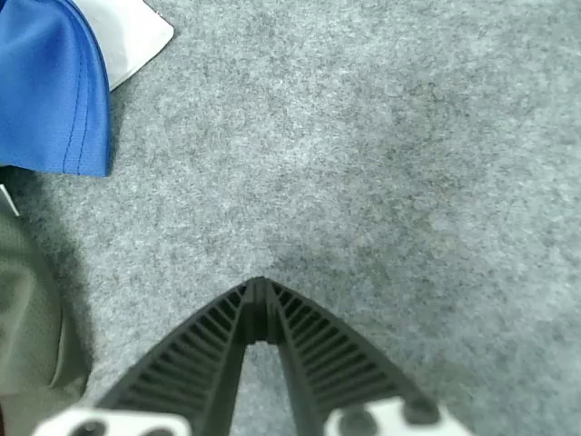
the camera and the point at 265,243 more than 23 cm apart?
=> No
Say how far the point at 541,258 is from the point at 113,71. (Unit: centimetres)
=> 19.2 cm
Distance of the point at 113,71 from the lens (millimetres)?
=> 187 mm
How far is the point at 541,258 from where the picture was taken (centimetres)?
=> 14.7 cm
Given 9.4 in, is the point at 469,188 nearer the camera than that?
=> Yes
